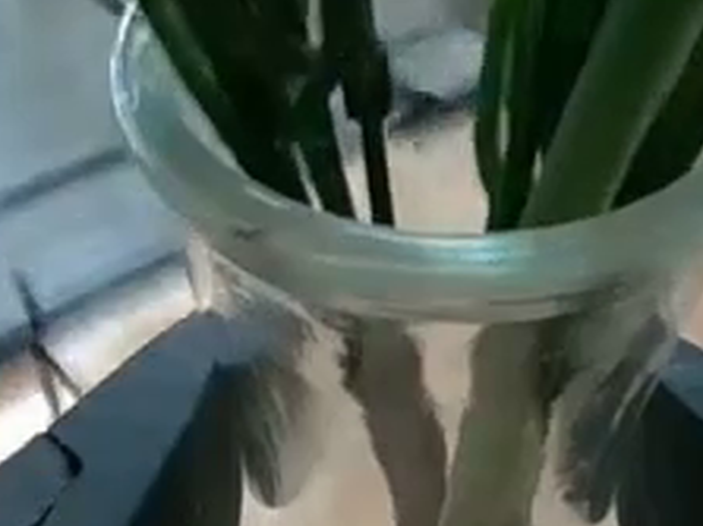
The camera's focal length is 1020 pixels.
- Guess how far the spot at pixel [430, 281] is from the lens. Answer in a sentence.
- From the viewpoint of this photo, the spot at pixel [430, 281] is 7.0 cm away.
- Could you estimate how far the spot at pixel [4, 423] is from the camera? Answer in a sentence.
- Relative to the camera, the spot at pixel [4, 423] sits at a depth of 56.5 cm.
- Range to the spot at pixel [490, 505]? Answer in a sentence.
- Looking through the camera, the spot at pixel [490, 505] is about 8.8 cm away.
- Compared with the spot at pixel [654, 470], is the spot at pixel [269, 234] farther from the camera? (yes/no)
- no
